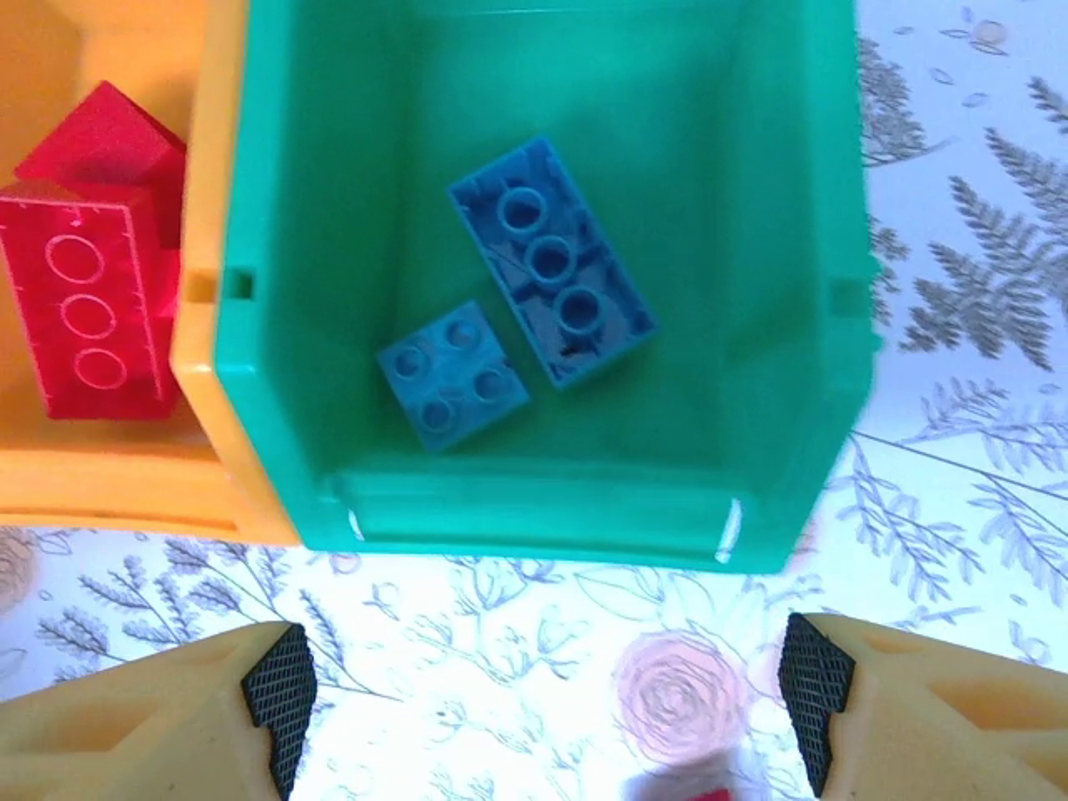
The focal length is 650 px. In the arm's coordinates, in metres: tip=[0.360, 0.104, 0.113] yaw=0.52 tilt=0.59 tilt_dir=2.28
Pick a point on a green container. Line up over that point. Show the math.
Green container: at (703, 117)
Where the gripper would land: (585, 568)
Gap right in the image ≈ 0.040 m
Gap up in the image ≈ 0.135 m
Image right, in the arm's axes = (cos(yaw), sin(yaw)) = (cos(0.52), sin(0.52)) = (0.868, 0.497)
Image up, in the arm's axes = (-sin(yaw), cos(yaw)) = (-0.497, 0.868)
Move = gap right · image right + gap up · image up = 0.040 · (0.868, 0.497) + 0.135 · (-0.497, 0.868) = (-0.032, 0.137) m
New position = tip + move = (0.360, 0.104) + (-0.032, 0.137) = (0.328, 0.241) m
Distance to move = √((-0.032)² + 0.137²) = 0.141 m
Lined up already (within 0.02 m)? 0.141 ≥ 0.02, so no
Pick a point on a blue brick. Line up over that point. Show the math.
Blue brick: at (579, 309)
Where the gripper would land: (585, 568)
Gap right in the image ≈ 0.002 m
Gap up in the image ≈ 0.072 m
Image right, in the arm's axes = (cos(yaw), sin(yaw)) = (cos(0.52), sin(0.52)) = (0.868, 0.497)
Image up, in the arm's axes = (-sin(yaw), cos(yaw)) = (-0.497, 0.868)
Move = gap right · image right + gap up · image up = 0.002 · (0.868, 0.497) + 0.072 · (-0.497, 0.868) = (-0.034, 0.063) m
New position = tip + move = (0.360, 0.104) + (-0.034, 0.063) = (0.326, 0.167) m
Distance to move = √((-0.034)² + 0.063²) = 0.072 m
Lined up already (within 0.02 m)? 0.072 ≥ 0.02, so no
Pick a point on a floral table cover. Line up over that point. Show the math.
Floral table cover: at (479, 680)
Where the gripper would land: (585, 568)
Gap right in the image ≈ -0.032 m
Gap up in the image ≈ -0.032 m
Image right, in the arm's axes = (cos(yaw), sin(yaw)) = (cos(0.52), sin(0.52)) = (0.868, 0.497)
Image up, in the arm's axes = (-sin(yaw), cos(yaw)) = (-0.497, 0.868)
Move = gap right · image right + gap up · image up = -0.032 · (0.868, 0.497) + (-0.032) · (-0.497, 0.868) = (-0.012, -0.044) m
New position = tip + move = (0.360, 0.104) + (-0.012, -0.044) = (0.348, 0.060) m
Distance to move = √((-0.012)² + (-0.044)²) = 0.046 m
Lined up already (within 0.02 m)? 0.046 ≥ 0.02, so no
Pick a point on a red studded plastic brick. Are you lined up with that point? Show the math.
Red studded plastic brick: at (90, 267)
Where the gripper would land: (585, 568)
Gap right in the image ≈ -0.126 m
Gap up in the image ≈ 0.082 m
Image right, in the arm's axes = (cos(yaw), sin(yaw)) = (cos(0.52), sin(0.52)) = (0.868, 0.497)
Image up, in the arm's axes = (-sin(yaw), cos(yaw)) = (-0.497, 0.868)
Move = gap right · image right + gap up · image up = -0.126 · (0.868, 0.497) + 0.082 · (-0.497, 0.868) = (-0.150, 0.009) m
New position = tip + move = (0.360, 0.104) + (-0.150, 0.009) = (0.210, 0.113) m
Distance to move = √((-0.150)² + 0.009²) = 0.150 m
Lined up (within 0.02 m)? 0.150 ≥ 0.02, so no
